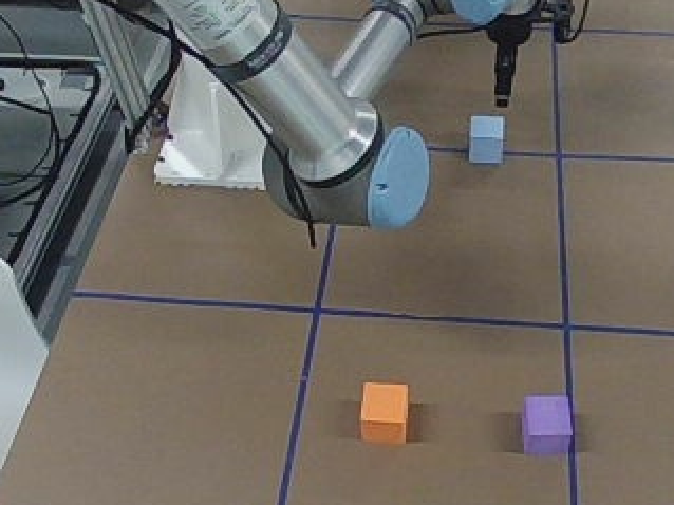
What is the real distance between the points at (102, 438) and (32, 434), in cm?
10.0
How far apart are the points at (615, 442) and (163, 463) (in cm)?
64.0
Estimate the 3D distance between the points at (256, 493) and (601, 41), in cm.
120.0
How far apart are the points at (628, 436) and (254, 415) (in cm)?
54.3
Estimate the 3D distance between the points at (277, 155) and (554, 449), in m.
0.546
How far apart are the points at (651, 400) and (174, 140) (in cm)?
97.0
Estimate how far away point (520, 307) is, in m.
1.255
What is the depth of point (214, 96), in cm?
133.2
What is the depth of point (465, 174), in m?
1.429
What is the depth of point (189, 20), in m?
0.690
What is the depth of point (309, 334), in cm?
122.2
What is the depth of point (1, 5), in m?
3.204
